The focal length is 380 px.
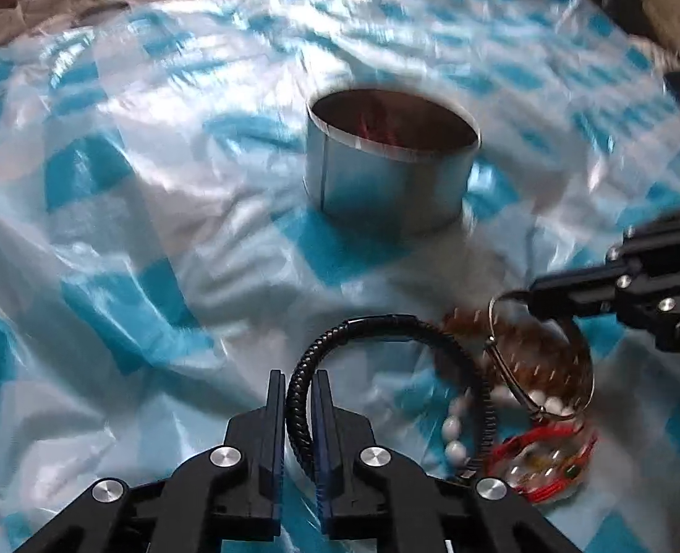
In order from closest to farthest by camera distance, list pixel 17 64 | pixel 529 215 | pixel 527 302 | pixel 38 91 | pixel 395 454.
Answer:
1. pixel 395 454
2. pixel 527 302
3. pixel 529 215
4. pixel 38 91
5. pixel 17 64

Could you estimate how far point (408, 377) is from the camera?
15.6 cm

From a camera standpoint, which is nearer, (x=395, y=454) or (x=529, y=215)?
(x=395, y=454)

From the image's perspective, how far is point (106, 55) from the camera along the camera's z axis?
1.033 feet

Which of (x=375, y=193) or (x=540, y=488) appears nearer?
(x=540, y=488)

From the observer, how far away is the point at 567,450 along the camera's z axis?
135 millimetres

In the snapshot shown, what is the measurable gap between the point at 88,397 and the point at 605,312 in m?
0.23

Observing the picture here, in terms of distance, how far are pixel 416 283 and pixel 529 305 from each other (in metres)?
0.06

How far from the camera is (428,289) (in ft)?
0.58

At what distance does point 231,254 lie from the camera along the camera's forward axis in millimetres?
171

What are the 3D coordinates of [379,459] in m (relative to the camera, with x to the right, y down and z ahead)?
(0.010, 0.041, 0.078)

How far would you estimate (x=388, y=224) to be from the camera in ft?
0.65

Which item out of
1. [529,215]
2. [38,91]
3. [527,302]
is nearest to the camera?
[527,302]

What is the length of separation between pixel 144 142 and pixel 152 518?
0.21 meters

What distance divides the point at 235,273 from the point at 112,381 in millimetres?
73

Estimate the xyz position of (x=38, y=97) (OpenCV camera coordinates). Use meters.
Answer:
(-0.286, -0.181, 0.253)

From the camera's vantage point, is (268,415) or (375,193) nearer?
(268,415)

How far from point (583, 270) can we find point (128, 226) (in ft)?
0.75

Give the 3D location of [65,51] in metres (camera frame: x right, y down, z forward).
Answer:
(-0.328, -0.288, 0.318)

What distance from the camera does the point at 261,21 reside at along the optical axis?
1.255 feet

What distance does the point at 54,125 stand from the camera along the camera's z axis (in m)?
0.20

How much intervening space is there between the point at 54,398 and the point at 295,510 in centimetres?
10.5

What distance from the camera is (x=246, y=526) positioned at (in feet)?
0.21
